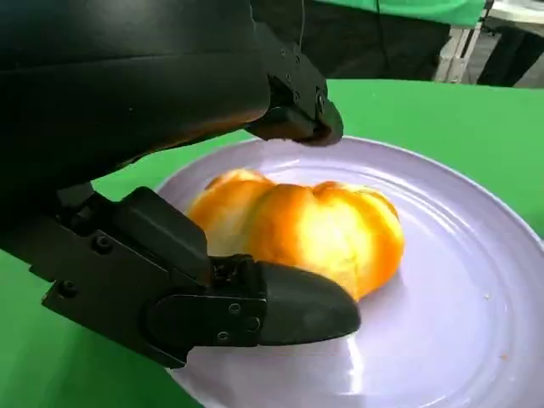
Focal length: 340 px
The spot at pixel column 454, row 79 — depth? Give it in cm. A rough figure will do.
89 centimetres.

Can you tell if the spot at pixel column 155, row 181 is closer to the camera than the spot at pixel column 389, row 77?
Yes.

What's the distance between the spot at pixel column 47, row 328 and the spot at pixel column 454, row 79? Give it in cm. A rough figure will do.
102 centimetres.

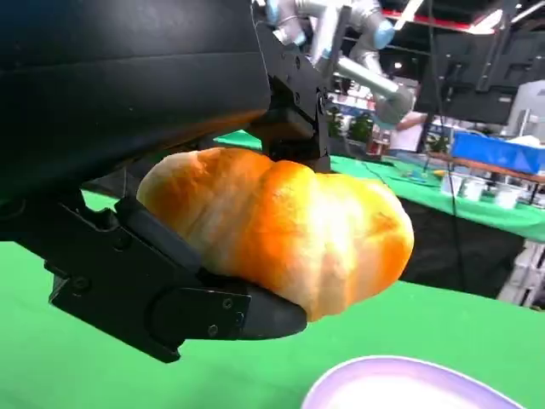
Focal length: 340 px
The spot at pixel column 270, row 348 — depth? Give it in cm. A rough figure will do.
29 centimetres.

Can you tell if the spot at pixel column 335, row 165 is closer to the camera than the spot at pixel column 388, row 395?
No.

What's the distance between the spot at pixel column 98, row 303 and the spot at pixel column 507, row 233? Give it in cm. A rough figure will do.
102 centimetres.

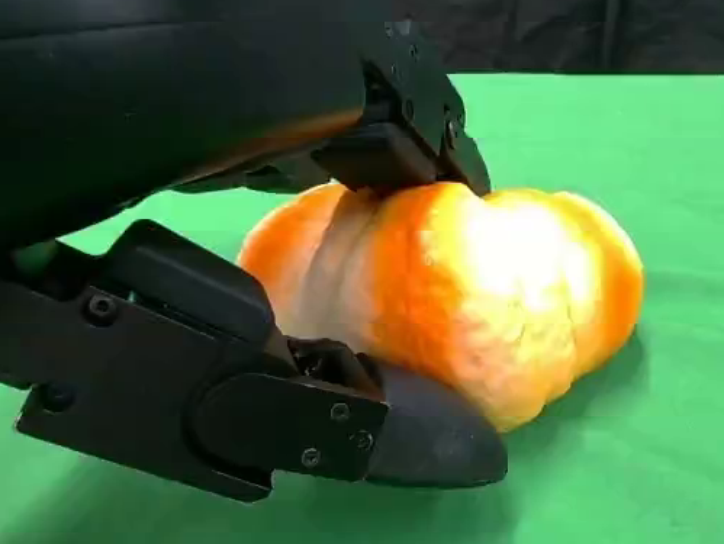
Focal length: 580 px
The bread located at column 485, row 293 — depth? Give it in cm. A rough figure will do.
11 centimetres.

Can you tell if the spot at pixel column 618, row 80 is closer to the camera than the spot at pixel column 717, row 208?
No.

What's the distance between the bread located at column 485, row 293 and the spot at pixel column 216, row 404? Give it in cm. A rough figure will do.
5 centimetres.

